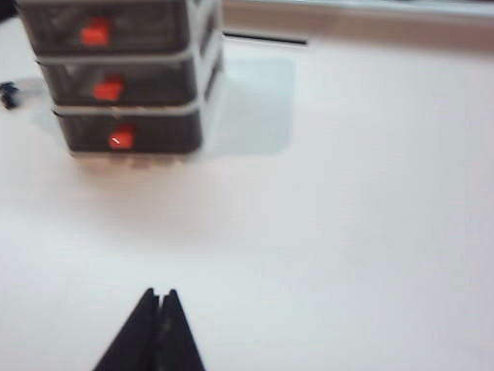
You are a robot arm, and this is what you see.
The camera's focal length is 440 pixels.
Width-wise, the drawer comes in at 4 cm.
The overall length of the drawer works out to 12 cm.
